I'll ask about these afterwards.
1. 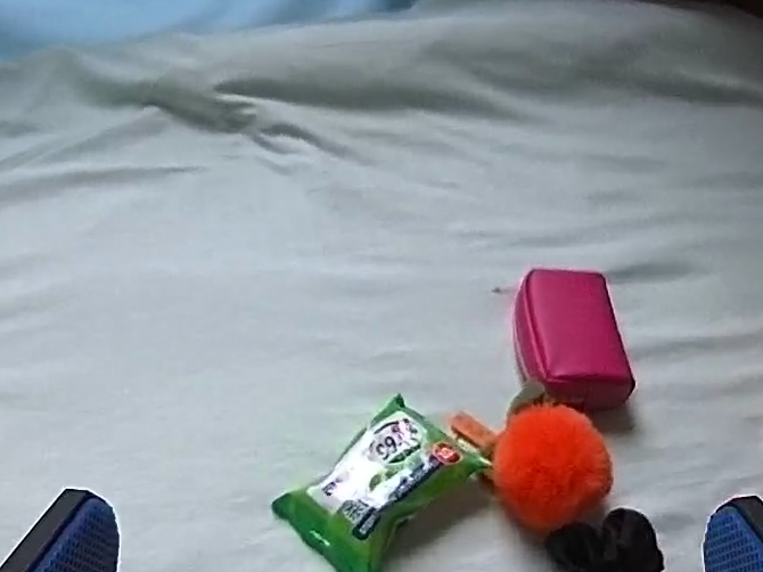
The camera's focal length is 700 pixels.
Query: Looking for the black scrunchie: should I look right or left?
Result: right
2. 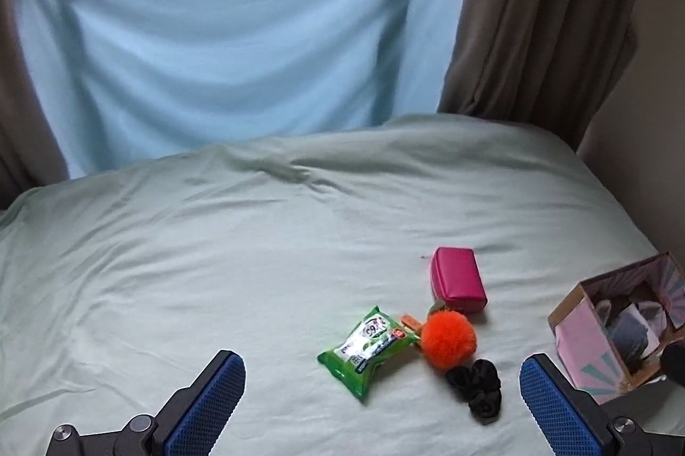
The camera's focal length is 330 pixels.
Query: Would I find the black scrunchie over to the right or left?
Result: right
